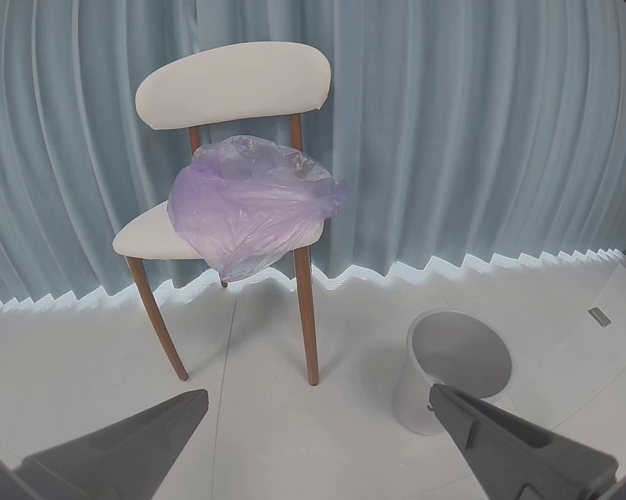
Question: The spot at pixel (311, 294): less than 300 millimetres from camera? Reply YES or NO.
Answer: NO.

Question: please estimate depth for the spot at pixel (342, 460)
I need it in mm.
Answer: Approximately 401 millimetres.

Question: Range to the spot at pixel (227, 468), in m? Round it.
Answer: Approximately 0.38 metres.

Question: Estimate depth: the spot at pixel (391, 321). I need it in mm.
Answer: Approximately 760 millimetres.

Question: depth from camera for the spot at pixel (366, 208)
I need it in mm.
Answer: Approximately 838 millimetres.

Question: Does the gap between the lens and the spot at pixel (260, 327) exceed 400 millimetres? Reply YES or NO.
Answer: YES.

